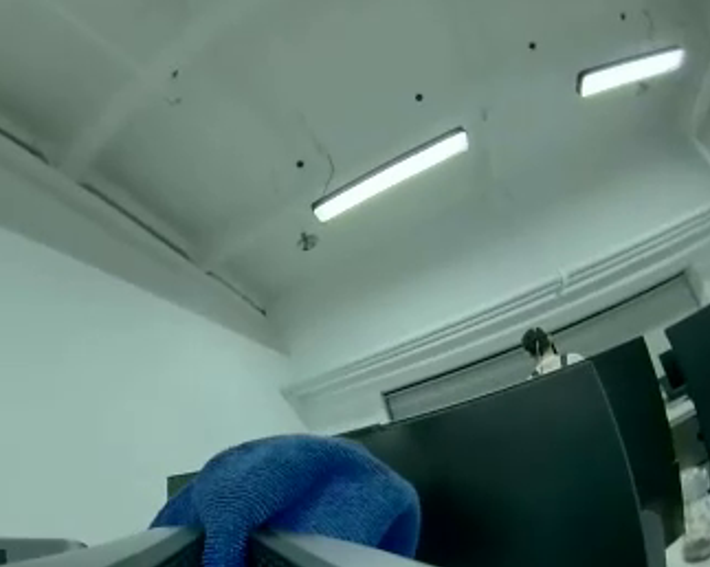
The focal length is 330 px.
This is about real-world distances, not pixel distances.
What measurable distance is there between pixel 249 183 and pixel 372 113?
1151 millimetres

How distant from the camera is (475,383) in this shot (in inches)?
127.62

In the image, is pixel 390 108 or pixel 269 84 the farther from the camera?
pixel 390 108

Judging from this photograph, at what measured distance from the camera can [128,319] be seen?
168.0cm

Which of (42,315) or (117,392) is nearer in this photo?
(42,315)

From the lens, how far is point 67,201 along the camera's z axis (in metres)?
1.861

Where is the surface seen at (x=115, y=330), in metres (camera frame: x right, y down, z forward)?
(-1.332, 0.219, 1.535)

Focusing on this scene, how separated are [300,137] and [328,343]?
2076 mm

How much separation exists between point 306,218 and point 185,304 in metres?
1.427

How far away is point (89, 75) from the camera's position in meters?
1.587

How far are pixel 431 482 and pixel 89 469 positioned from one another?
1.504 metres

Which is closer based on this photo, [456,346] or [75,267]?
[75,267]

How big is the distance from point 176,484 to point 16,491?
107.2 cm

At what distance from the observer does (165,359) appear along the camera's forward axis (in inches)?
72.09

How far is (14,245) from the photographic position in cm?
112.5

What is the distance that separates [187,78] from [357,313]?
265.5 cm

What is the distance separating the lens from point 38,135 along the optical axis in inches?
64.53

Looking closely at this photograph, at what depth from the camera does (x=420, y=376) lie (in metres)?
3.360

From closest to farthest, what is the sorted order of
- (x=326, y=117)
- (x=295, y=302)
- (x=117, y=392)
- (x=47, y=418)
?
(x=47, y=418) → (x=117, y=392) → (x=326, y=117) → (x=295, y=302)

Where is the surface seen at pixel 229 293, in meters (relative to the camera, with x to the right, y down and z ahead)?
(-1.341, 0.075, 3.466)

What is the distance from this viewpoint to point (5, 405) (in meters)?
0.748

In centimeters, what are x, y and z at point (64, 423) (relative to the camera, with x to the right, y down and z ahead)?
(-122.0, 56.5, 96.7)

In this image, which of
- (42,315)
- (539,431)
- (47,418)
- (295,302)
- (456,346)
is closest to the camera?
(539,431)
